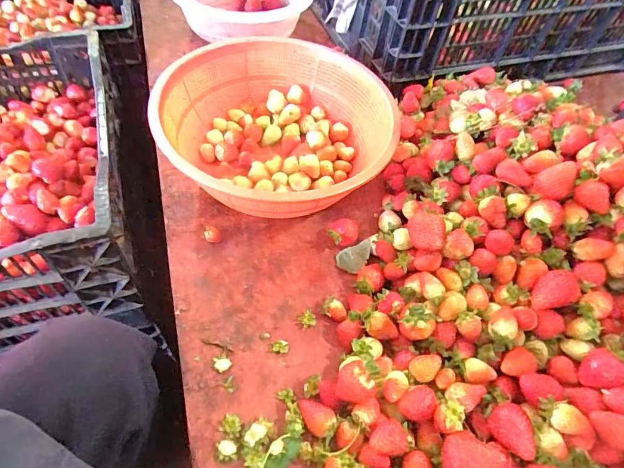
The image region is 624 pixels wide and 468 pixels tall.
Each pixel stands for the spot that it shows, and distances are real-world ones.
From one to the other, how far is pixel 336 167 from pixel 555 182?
25.5 cm

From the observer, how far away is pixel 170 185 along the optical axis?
515 mm

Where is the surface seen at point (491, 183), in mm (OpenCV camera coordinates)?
(197, -55, 447)

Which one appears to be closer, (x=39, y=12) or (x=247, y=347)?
(x=247, y=347)

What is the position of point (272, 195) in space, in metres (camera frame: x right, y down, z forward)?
(-0.039, -0.038, 0.400)

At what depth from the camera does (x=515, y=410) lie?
347 mm

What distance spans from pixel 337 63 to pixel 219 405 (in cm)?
45.9

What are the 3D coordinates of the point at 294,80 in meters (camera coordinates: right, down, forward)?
(-0.026, -0.229, 0.605)

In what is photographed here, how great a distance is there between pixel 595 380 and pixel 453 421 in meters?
0.141

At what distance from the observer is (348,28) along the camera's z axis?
2.322 ft

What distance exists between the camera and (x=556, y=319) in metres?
0.397

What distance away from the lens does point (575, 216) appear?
410mm

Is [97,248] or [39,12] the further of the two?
[39,12]

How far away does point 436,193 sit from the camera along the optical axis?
1.547 feet

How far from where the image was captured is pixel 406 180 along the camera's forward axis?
0.510 metres

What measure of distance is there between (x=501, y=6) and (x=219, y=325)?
579mm

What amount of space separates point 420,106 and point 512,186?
0.760 ft

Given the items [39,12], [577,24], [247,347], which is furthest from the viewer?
[39,12]

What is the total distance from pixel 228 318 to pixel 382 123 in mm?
304

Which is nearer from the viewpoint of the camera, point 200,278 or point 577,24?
point 200,278

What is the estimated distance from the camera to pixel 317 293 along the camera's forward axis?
17.92 inches

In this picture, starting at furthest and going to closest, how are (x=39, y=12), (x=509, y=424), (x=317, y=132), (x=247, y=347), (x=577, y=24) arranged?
(x=39, y=12), (x=577, y=24), (x=317, y=132), (x=247, y=347), (x=509, y=424)

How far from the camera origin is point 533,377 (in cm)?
36.8
